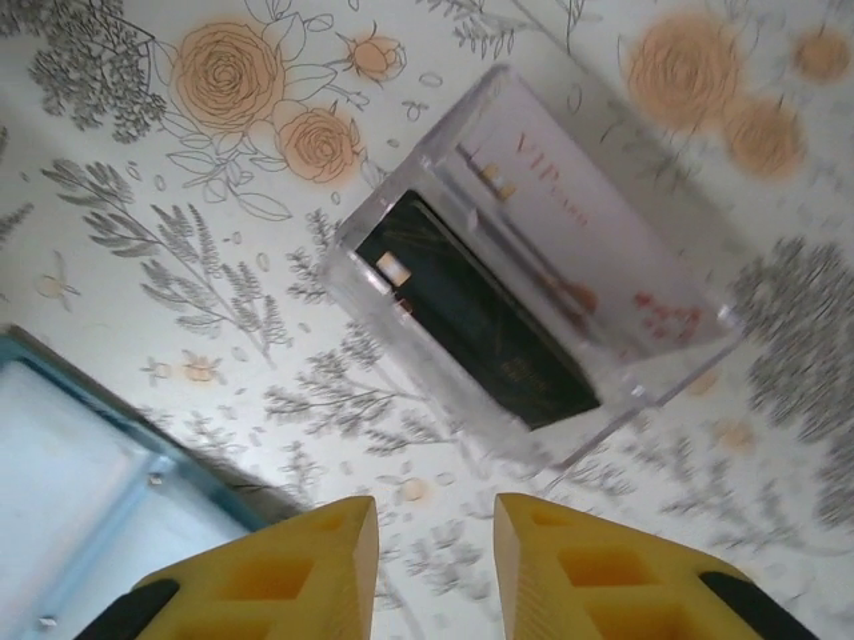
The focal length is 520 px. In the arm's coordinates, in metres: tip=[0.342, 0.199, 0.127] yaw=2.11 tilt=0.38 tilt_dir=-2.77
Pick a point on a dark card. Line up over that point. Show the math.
Dark card: pixel (479, 320)
Going straight down, the gripper lands at: (415, 391)
Offset right in the picture ≈ 0.019 m
Offset up in the picture ≈ 0.030 m
Picture right, in the arm's axes = (cos(yaw), sin(yaw)) = (cos(2.11), sin(2.11)) = (-0.513, 0.858)
Picture up, in the arm's axes = (-sin(yaw), cos(yaw)) = (-0.858, -0.513)
Move = offset right · picture right + offset up · picture up = 0.019 · (-0.513, 0.858) + 0.030 · (-0.858, -0.513) = (-0.035, 0.001) m
Target = tip + move = (0.342, 0.199) + (-0.035, 0.001) = (0.307, 0.200) m
Length of the move = √((-0.035)² + 0.001²) = 0.035 m
Lined up already (within 0.02 m)? 0.035 ≥ 0.02, so no
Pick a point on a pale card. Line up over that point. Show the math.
Pale card: pixel (601, 240)
Going straight down, the gripper lands at: (415, 391)
Offset right in the picture ≈ 0.053 m
Offset up in the picture ≈ 0.055 m
Picture right, in the arm's axes = (cos(yaw), sin(yaw)) = (cos(2.11), sin(2.11)) = (-0.513, 0.858)
Picture up, in the arm's axes = (-sin(yaw), cos(yaw)) = (-0.858, -0.513)
Move = offset right · picture right + offset up · picture up = 0.053 · (-0.513, 0.858) + 0.055 · (-0.858, -0.513) = (-0.074, 0.017) m
Target = tip + move = (0.342, 0.199) + (-0.074, 0.017) = (0.268, 0.216) m
Length of the move = √((-0.074)² + 0.017²) = 0.076 m
Lined up already (within 0.02 m)? 0.076 ≥ 0.02, so no
